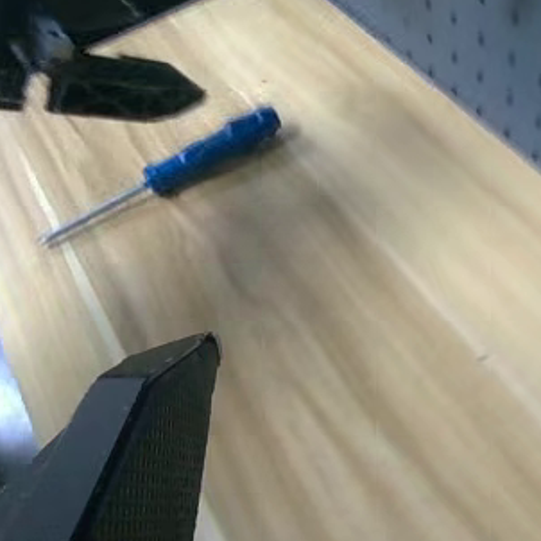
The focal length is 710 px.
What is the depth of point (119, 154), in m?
0.438
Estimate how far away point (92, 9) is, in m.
0.303
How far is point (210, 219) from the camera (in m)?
0.396
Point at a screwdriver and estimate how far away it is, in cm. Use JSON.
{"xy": [246, 131], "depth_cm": 41.4}
